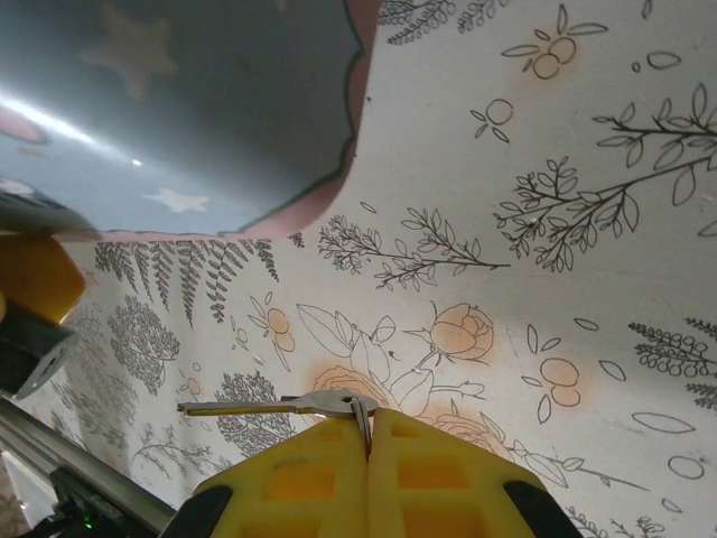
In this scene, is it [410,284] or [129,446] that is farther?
[129,446]

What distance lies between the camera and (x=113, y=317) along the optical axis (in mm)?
244

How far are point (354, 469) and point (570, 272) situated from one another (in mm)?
65

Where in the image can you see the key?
(304, 405)

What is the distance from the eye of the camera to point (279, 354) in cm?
16.8

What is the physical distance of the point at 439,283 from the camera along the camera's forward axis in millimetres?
120

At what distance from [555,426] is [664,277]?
47 mm

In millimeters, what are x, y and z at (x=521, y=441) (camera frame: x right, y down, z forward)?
(44, 47, 119)

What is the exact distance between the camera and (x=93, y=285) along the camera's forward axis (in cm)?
24.7

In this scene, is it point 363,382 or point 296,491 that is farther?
point 363,382

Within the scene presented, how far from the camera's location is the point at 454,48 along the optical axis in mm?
100

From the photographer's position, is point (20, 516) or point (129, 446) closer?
point (129, 446)

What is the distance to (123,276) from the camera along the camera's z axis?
223 mm

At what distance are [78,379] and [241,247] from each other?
227 millimetres

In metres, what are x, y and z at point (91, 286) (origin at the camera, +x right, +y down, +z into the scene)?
(-0.155, 0.010, 0.249)

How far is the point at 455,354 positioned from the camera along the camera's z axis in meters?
0.123

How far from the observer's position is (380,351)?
5.46 inches
